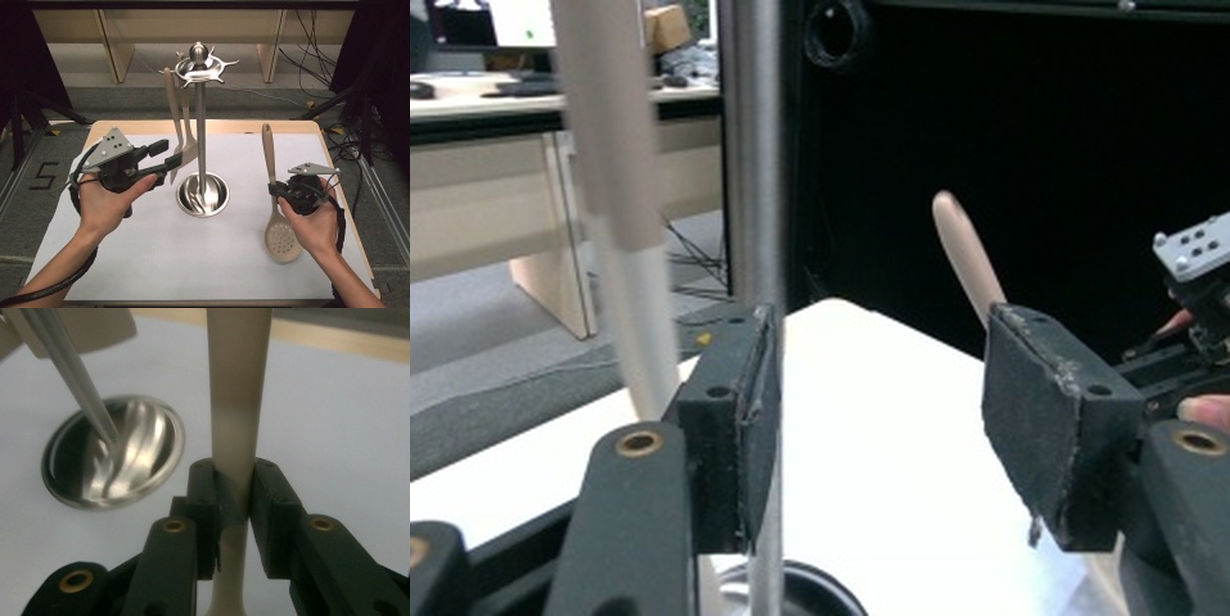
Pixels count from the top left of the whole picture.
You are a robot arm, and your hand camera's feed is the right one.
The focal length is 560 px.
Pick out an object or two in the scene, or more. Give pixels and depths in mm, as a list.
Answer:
- spatula handle [616, 193]: 142 mm
- pole [754, 154]: 172 mm

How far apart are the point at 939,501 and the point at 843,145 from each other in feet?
3.969

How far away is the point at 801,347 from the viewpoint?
0.619m

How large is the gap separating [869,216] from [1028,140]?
0.481 meters

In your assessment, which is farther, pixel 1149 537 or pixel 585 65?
pixel 585 65

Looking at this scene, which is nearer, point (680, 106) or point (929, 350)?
point (929, 350)

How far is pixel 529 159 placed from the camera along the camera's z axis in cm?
149.6

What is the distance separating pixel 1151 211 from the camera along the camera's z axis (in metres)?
1.028

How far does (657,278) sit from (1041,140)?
3.764 feet

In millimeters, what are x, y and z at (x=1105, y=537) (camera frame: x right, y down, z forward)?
(41, 33, 77)

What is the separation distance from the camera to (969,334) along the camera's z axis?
1408mm

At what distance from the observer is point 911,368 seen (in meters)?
0.588

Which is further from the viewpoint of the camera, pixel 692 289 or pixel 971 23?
pixel 692 289

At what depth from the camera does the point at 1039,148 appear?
1140mm

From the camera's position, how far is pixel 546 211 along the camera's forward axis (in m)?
1.584

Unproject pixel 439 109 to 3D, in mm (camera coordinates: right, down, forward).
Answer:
(-628, -328, 932)

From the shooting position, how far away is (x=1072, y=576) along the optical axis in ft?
1.239

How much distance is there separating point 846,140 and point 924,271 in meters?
0.403
